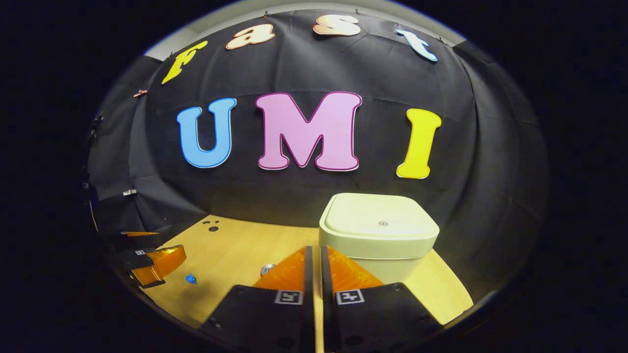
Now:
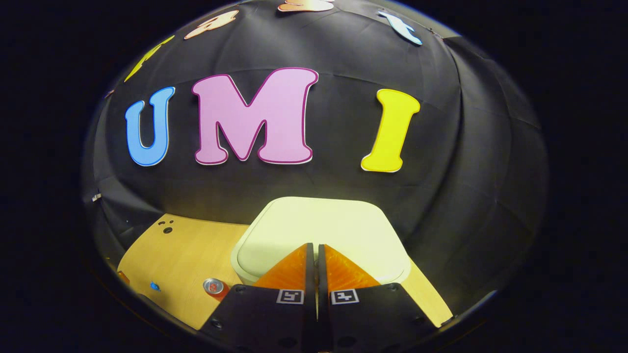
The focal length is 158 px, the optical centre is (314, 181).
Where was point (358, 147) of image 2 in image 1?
[393, 158]
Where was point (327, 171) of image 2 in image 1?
[370, 177]
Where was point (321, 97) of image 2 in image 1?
[364, 116]
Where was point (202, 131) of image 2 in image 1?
[267, 141]
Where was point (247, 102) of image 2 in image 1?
[307, 119]
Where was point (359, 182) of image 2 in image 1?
[396, 187]
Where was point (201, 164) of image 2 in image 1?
[263, 169]
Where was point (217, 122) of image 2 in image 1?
[281, 134]
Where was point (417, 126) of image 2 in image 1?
[441, 137]
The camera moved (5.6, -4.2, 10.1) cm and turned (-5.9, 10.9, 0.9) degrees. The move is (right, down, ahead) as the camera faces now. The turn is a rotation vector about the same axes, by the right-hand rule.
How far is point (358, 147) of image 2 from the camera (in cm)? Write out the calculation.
In image 1: (393, 158)
Lens distortion: too large to triangulate
Estimated depth ≈ 43.6 cm
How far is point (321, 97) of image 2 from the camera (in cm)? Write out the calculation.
In image 1: (364, 116)
Lens distortion: too large to triangulate
Estimated depth ≈ 35.0 cm
